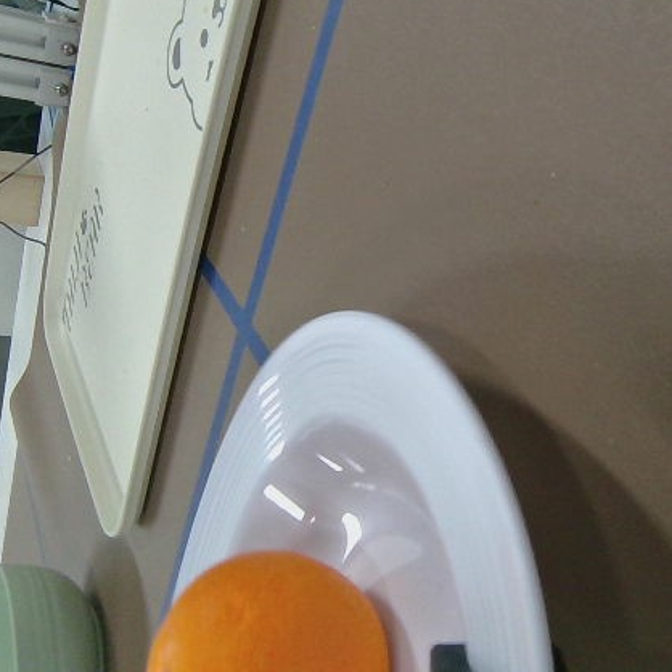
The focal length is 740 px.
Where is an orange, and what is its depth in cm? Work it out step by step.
Position in the image: (272, 611)
Edge pixels: (171, 611), (375, 611)
Apparent span = 375 − 171 = 204 px
Real span ≈ 5.3 cm
Depth = focal length × real span / apparent span = 740 × 5.3 / 204 = 19.2 cm
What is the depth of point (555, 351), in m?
0.183
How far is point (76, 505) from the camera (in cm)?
55.6
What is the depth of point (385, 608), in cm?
20.3
